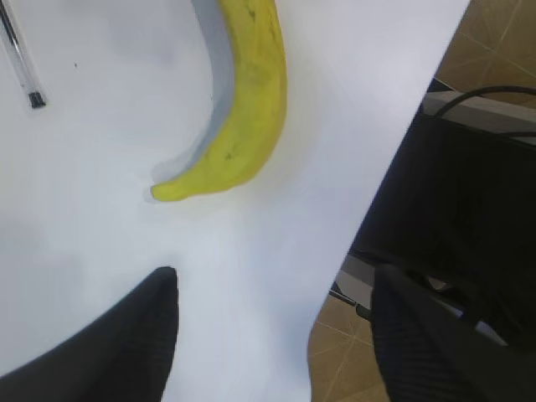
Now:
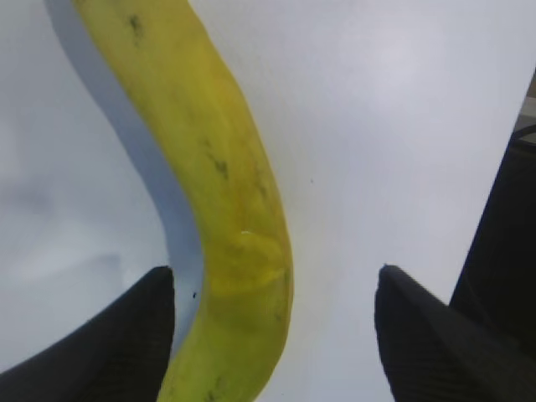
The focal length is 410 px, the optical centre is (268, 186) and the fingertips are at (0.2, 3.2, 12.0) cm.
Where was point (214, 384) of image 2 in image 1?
[231, 149]
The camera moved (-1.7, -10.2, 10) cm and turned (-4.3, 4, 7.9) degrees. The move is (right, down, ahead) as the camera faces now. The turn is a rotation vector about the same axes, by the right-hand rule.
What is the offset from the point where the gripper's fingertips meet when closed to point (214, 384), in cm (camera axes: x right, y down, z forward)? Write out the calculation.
Match in image 1: (231, 149)
Lens distortion: small
Corrected for the turn = (231, 149) rotated by (4.3, -4, -7.9) degrees = (195, 125)
Parallax in y = 125 - 384 = -259 px
Pixels from centre = 125 - 186 = -61 px
Depth = (focal length * move down - pixels from centre * move ahead) / parallax = (410 * (-10.2) - (-61) * 10) / (-259) = (-4182 - (-610)) / (-259) = -3572 / (-259) = 13.8 cm
Right of the camera = (x - centre x) * depth / focal length = (214 - 268) * 13.8 / 410 = -1.8 cm
Down from the camera = (y - centre y) * depth / focal length = (384 - 186) * 13.8 / 410 = 6.7 cm
Offset = (right, down, depth) - fingertips = (-1.8, 6.7, 13.8) - (0.2, 3.2, 12.0) = (-2.0, 3.5, 1.8) cm
Between the fingers? no
